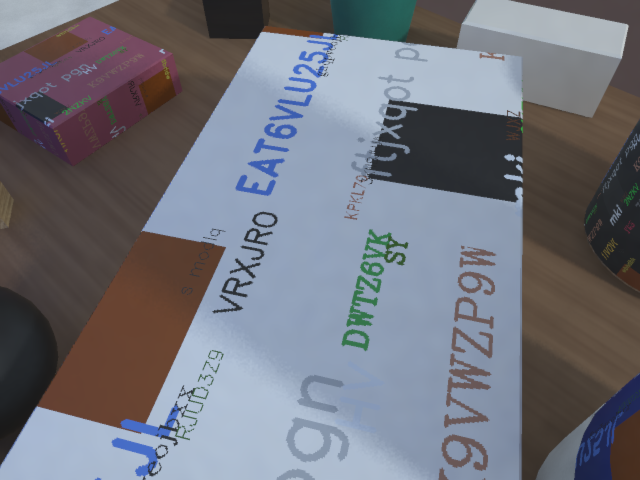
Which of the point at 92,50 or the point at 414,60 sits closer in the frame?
the point at 414,60

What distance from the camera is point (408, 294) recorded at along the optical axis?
147 millimetres

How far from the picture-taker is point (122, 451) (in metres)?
0.12

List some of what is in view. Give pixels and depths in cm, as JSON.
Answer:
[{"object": "block", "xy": [549, 50], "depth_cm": 27.7}]

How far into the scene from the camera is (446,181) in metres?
0.17

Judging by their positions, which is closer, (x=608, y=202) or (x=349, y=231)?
(x=349, y=231)

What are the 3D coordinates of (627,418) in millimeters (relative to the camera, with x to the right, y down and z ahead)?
(71, 41, 117)

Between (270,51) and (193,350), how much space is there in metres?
0.15

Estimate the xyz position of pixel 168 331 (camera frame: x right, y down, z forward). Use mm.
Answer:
(-42, 25, 140)

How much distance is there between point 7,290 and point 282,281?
4.01 inches

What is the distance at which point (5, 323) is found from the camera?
0.16 metres

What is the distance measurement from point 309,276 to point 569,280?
13.6 centimetres

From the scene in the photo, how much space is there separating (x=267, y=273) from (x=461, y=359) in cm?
6.0

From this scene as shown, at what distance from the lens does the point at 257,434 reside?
0.12 m

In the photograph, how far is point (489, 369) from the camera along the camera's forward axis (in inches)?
5.21

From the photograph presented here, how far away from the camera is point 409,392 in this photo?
12.9cm

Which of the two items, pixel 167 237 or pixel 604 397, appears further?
pixel 604 397

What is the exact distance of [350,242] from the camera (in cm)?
15.9
